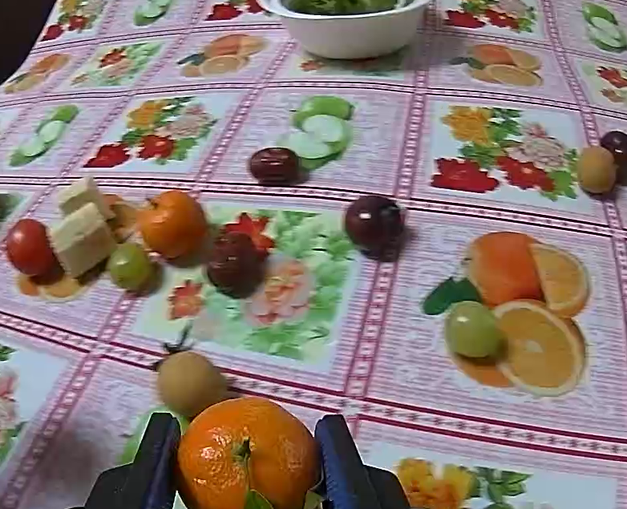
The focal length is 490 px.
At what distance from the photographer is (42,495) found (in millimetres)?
164

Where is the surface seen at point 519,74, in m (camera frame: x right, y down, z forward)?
(0.169, -0.146, 0.356)

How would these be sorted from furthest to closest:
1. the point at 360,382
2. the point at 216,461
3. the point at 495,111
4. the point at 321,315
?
the point at 495,111, the point at 321,315, the point at 360,382, the point at 216,461

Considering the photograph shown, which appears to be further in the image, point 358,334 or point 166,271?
point 166,271

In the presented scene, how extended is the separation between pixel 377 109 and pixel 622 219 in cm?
17.7

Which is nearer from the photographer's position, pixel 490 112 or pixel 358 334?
pixel 358 334

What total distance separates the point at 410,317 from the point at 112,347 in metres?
0.140

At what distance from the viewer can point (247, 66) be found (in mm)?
408

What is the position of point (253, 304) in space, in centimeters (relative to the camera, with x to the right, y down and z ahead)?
(-2.8, 2.3, 22.9)

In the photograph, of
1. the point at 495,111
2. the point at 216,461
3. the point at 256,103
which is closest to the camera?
the point at 216,461

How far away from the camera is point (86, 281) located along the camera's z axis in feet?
0.831

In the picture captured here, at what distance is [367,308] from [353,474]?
0.436 feet

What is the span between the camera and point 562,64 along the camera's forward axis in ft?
1.209

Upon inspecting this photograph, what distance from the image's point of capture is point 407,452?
17.0 cm

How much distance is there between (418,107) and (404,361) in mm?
198

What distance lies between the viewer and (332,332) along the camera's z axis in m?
0.213

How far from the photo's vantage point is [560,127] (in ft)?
0.985

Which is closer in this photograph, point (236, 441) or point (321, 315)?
point (236, 441)

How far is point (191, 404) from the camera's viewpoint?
0.179 m

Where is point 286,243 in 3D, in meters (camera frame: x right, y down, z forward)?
(-0.014, -0.006, 0.255)

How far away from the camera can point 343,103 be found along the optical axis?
0.343 meters

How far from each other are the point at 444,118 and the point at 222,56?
0.225 m

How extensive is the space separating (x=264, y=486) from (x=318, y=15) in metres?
0.374
